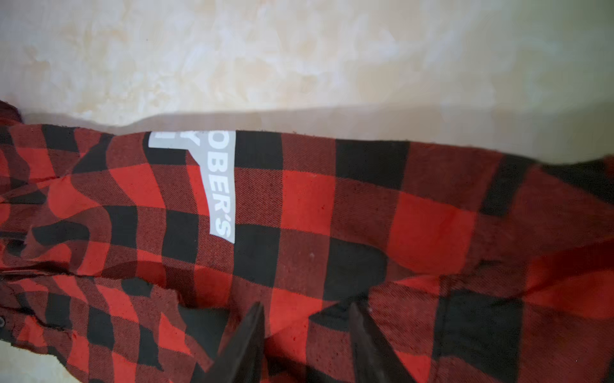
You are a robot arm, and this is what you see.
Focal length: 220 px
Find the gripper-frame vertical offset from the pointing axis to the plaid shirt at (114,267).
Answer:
7 cm down
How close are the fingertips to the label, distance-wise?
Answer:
11 cm
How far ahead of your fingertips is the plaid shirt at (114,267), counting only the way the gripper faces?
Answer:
10 cm
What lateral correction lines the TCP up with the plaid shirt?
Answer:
18 cm left
